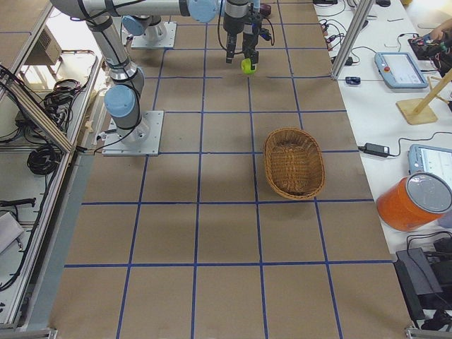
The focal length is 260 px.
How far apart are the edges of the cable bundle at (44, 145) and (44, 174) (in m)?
0.233
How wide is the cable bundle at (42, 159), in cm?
22.4
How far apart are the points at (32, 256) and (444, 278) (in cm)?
206.9
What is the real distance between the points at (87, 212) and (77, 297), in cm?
30.7
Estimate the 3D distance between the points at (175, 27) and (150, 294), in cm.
150.0
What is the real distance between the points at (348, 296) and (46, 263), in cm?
181.4
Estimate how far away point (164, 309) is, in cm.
87.8
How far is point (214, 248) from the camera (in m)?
0.976
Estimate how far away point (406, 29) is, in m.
1.759
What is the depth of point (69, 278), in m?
0.927
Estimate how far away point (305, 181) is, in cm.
109.4
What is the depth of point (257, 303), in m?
0.885
